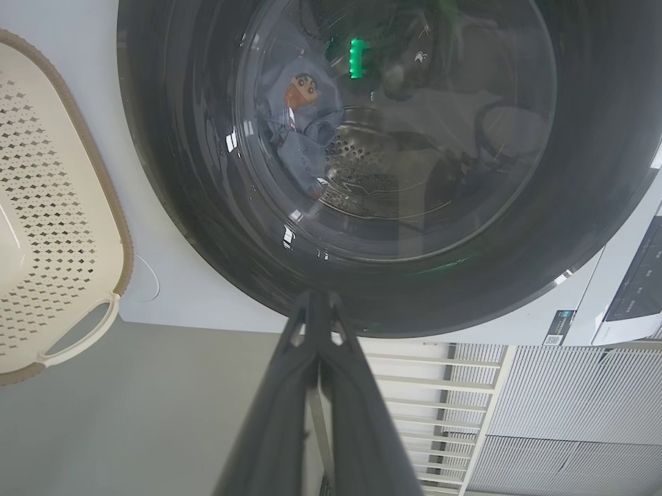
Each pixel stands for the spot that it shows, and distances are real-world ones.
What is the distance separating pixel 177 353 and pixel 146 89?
550 millimetres

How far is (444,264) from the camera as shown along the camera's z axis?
0.356m

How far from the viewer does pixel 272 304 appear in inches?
14.90

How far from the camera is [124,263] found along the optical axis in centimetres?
39.9

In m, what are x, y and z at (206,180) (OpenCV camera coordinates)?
(-0.118, -0.064, 0.317)

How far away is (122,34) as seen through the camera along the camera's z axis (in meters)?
0.257

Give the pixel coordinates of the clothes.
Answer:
(300,117)

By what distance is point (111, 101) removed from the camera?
31.9cm

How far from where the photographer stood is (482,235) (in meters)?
0.337

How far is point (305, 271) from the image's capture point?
1.219 ft

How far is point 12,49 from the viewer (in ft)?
0.824

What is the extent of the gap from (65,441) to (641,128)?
0.693m

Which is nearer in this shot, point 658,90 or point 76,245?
point 658,90

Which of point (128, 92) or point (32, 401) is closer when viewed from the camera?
point (128, 92)

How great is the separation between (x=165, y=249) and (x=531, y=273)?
40.9 cm

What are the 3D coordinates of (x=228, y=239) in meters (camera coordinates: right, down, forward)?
(-0.104, -0.009, 0.342)

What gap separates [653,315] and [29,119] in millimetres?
705

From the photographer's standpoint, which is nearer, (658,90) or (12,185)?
(658,90)
